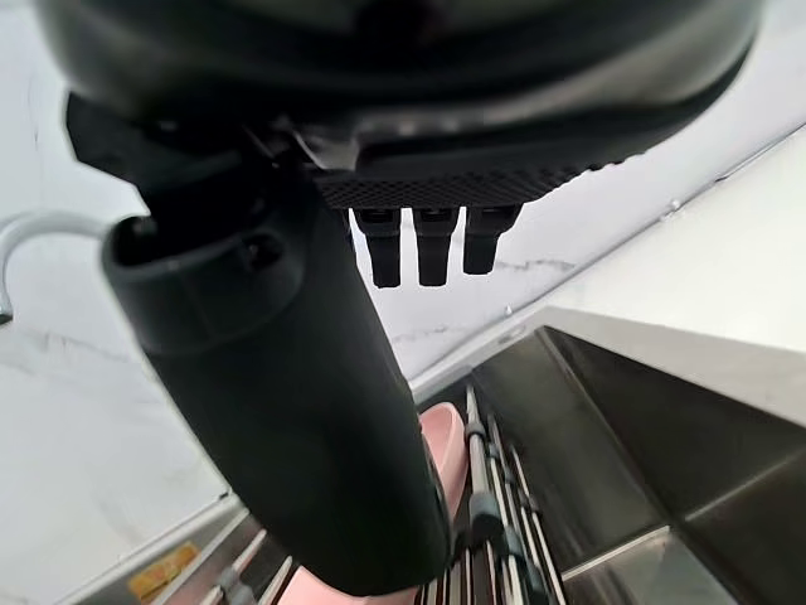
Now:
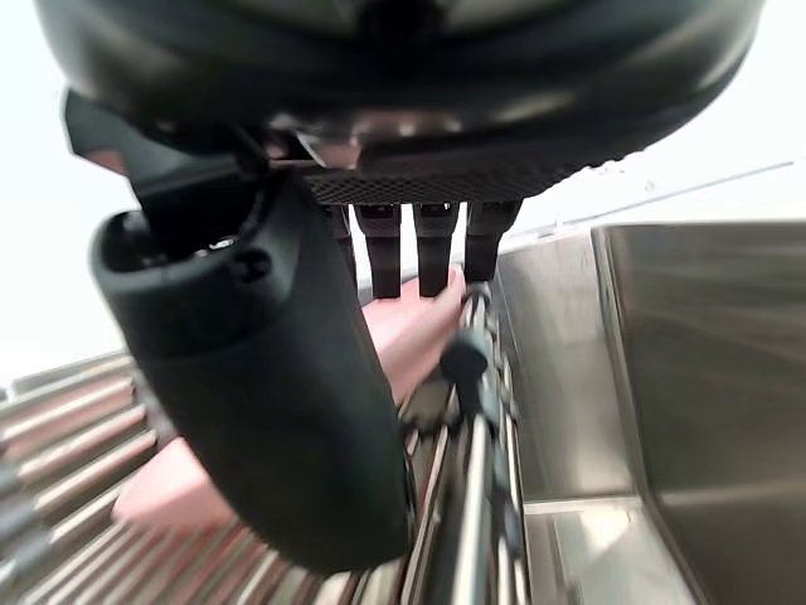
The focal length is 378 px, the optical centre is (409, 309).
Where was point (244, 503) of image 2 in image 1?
on the gripper
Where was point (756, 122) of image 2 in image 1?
[622, 199]
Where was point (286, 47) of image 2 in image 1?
on the gripper
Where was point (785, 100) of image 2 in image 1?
[636, 177]
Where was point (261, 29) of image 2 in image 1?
on the gripper
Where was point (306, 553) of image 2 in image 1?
on the gripper
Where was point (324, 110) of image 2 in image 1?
on the gripper
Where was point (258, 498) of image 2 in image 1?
on the gripper
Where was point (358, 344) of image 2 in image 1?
on the gripper
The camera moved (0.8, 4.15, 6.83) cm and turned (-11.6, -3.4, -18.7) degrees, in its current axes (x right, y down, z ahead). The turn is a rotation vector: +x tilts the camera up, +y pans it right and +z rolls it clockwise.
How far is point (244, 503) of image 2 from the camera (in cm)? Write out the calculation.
Match in image 1: it moves with the camera, so can't triangulate
Depth ≈ 6.3 cm
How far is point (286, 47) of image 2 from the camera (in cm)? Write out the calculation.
Match in image 1: it moves with the camera, so can't triangulate
Depth ≈ 3.9 cm
